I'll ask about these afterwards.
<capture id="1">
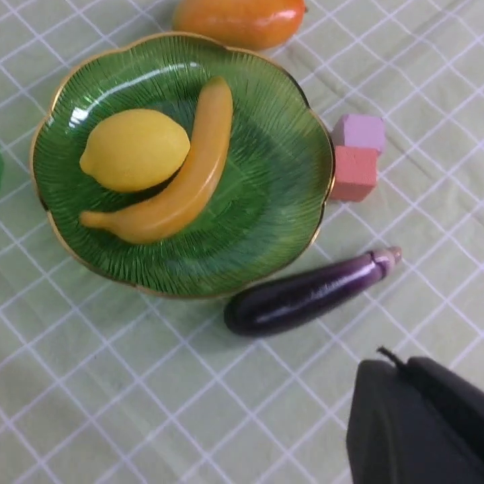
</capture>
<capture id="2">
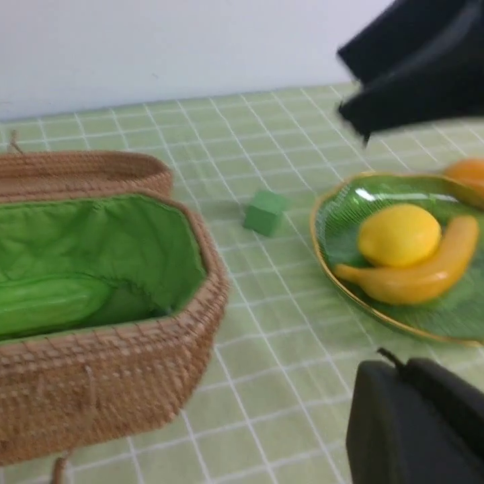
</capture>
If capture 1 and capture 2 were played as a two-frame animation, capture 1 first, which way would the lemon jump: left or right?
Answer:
right
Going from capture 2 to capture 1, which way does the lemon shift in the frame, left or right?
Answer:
left
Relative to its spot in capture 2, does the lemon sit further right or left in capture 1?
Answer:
left
